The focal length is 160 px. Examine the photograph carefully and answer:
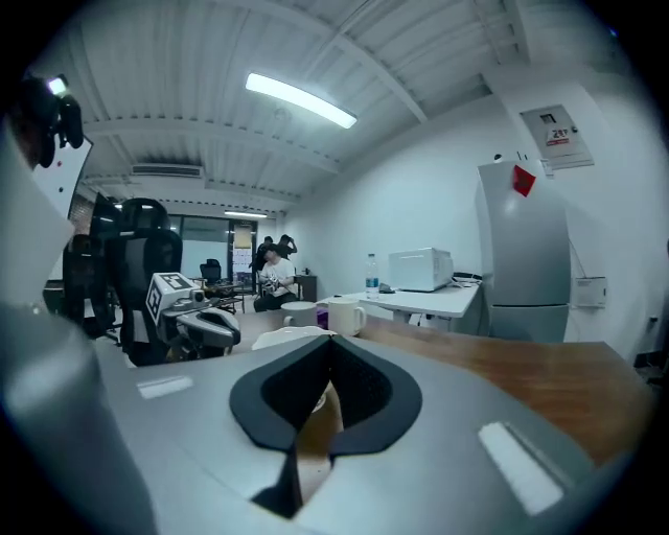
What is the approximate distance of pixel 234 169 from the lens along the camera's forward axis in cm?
265.1

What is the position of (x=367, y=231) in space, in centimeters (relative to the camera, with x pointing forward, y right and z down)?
(229.1, 48.7, -49.7)

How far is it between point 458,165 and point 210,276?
170.43 inches

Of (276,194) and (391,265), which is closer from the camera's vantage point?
(391,265)

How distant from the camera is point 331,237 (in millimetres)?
2972

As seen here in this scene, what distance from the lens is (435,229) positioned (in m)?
1.508

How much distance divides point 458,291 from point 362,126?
2.416 m

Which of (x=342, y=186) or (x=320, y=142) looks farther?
(x=342, y=186)

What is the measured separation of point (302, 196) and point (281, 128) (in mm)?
2173

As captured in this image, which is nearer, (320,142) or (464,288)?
(464,288)

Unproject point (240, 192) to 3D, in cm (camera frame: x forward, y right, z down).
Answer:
(333.3, -228.6, -176.2)

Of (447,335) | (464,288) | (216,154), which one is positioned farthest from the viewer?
(216,154)

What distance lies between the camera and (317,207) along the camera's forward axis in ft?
11.102

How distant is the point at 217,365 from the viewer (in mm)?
60

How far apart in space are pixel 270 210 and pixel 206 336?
203.36 inches

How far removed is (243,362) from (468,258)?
177.2cm

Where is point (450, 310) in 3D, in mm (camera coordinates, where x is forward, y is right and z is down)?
(459, 394, 158)

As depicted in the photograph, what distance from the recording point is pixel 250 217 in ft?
14.213

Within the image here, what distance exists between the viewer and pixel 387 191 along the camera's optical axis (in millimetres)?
1987

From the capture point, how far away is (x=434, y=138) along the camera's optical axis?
139.8 cm

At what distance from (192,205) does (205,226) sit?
775 mm

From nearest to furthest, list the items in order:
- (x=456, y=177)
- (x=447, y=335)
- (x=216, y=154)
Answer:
(x=447, y=335), (x=456, y=177), (x=216, y=154)

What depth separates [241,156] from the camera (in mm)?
2301
